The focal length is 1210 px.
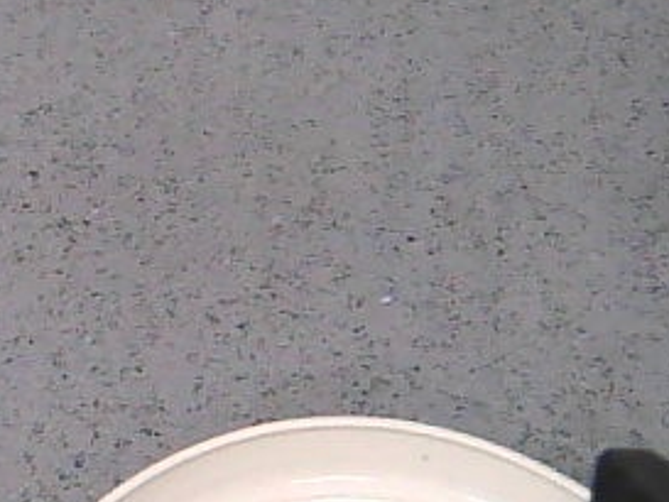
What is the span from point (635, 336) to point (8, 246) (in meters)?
0.219

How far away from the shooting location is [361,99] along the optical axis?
0.494 m

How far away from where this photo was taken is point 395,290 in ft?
1.390

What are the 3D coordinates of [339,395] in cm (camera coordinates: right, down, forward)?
(0.1, 4.7, 39.1)

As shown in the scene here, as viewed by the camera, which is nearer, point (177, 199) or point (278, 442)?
point (278, 442)

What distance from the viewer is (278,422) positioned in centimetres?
34.7

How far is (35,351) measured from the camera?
15.51 inches

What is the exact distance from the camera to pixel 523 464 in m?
0.344

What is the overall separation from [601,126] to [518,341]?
4.74 inches

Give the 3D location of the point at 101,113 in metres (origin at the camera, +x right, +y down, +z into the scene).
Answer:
(-0.093, -0.055, 0.479)

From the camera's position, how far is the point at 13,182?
44.9cm

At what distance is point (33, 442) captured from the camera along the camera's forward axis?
0.370m

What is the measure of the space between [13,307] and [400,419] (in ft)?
0.471

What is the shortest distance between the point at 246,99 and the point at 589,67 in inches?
5.66

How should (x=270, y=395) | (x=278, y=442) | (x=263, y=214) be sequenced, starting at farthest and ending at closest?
1. (x=263, y=214)
2. (x=270, y=395)
3. (x=278, y=442)

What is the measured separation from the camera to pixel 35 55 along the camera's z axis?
50.3cm

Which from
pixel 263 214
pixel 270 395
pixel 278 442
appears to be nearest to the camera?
pixel 278 442

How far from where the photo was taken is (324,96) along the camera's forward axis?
1.619 ft

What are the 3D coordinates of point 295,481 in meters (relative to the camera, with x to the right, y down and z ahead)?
(-0.011, 0.066, 0.345)

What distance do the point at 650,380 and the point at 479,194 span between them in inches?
3.81

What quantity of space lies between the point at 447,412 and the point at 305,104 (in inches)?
6.21

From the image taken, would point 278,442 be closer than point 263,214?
Yes

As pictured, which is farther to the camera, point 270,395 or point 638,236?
point 638,236
